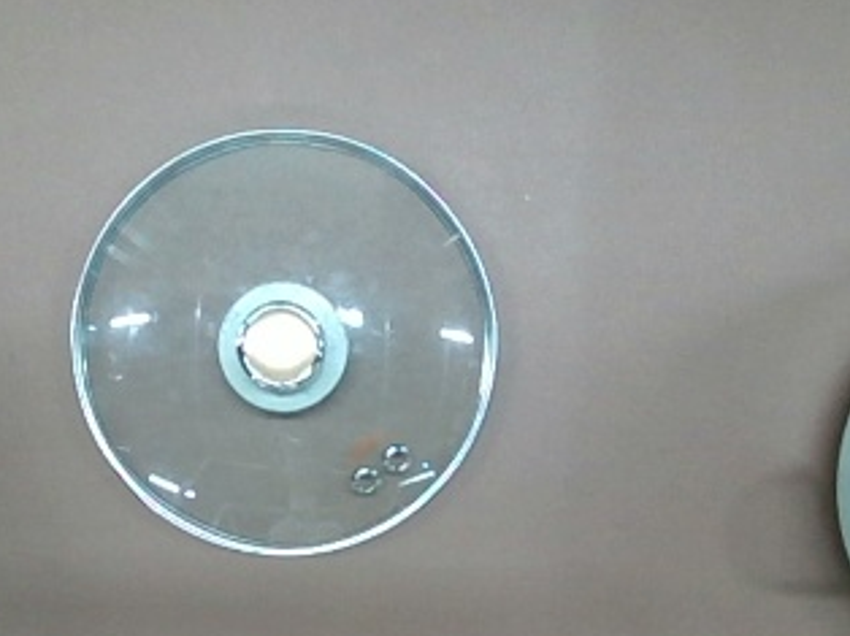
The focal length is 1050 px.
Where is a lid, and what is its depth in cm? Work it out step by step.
Pixel: (282, 339)
Endpoints: (71, 342), (494, 342)
Size in pixels = 494 - 71 = 423 px
True size ~ 24.0 cm
Distance from the camera = focal length * true size / size in pixels = 1050 * 24.0 / 423 = 59.6 cm
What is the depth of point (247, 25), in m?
0.583
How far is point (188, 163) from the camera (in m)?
0.589
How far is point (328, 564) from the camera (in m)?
0.610
